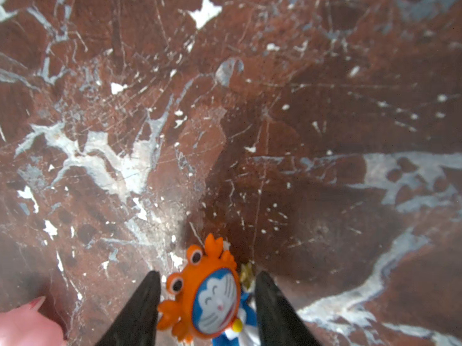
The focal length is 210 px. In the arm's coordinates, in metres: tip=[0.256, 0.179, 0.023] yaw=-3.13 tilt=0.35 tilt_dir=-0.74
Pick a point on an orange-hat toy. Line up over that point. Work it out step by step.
Orange-hat toy: pixel (214, 298)
Where the gripper would land: (202, 281)
Error right in the image ≈ 0.007 m
Error up in the image ≈ 0.002 m
Image right, in the arm's axes = (cos(yaw), sin(yaw)) = (cos(-3.13), sin(-3.13)) = (-1.000, -0.012)
Image up, in the arm's axes = (-sin(yaw), cos(yaw)) = (0.012, -1.000)
Move = error right × image right + error up × image up = 0.007 × (-1.000, -0.012) + 0.002 × (0.012, -1.000) = (-0.007, -0.002) m
Goal = tip + move = (0.256, 0.179) + (-0.007, -0.002) = (0.249, 0.177) m
Distance to move = √((-0.007)² + (-0.002)²) = 0.007 m
Already lined up (within 0.02 m)? 0.007 < 0.02, so yes
